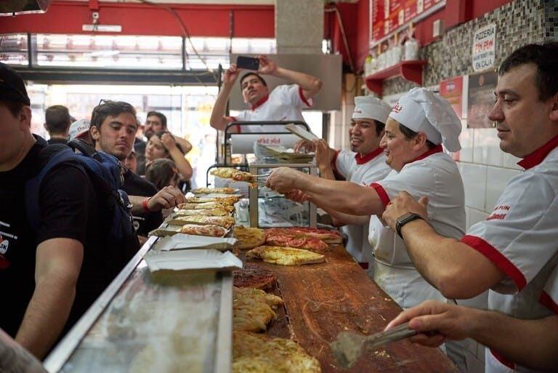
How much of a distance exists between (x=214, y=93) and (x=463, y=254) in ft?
21.5

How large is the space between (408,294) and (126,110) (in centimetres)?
191

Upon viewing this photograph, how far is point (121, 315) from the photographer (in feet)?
3.94

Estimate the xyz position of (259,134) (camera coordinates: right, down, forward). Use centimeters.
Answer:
(-15, -40, 398)

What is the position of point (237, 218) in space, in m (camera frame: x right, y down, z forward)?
(-0.31, 0.24, 3.85)

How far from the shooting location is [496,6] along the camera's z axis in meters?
3.10

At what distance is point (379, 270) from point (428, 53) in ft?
7.79

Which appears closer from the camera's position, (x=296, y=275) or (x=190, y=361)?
(x=190, y=361)

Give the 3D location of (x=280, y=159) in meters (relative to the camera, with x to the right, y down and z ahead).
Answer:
(0.01, -0.18, 3.43)

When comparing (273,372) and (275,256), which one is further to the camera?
(275,256)

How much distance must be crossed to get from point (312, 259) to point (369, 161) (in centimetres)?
122

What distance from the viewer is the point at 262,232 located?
3.06 m

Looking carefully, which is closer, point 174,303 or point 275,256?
point 174,303

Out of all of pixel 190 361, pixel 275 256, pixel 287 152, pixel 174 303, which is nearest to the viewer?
pixel 190 361

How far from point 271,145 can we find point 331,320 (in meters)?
2.15

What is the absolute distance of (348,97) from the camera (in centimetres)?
750

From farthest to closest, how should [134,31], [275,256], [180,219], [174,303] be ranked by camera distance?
[134,31] > [275,256] > [180,219] > [174,303]

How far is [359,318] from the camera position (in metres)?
1.88

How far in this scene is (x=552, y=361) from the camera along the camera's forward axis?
146 cm

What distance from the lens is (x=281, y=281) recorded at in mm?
2336

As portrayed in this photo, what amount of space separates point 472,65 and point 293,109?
64.8 inches

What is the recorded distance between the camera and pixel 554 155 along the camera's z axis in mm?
1499

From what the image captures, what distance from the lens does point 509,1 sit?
2.91 meters
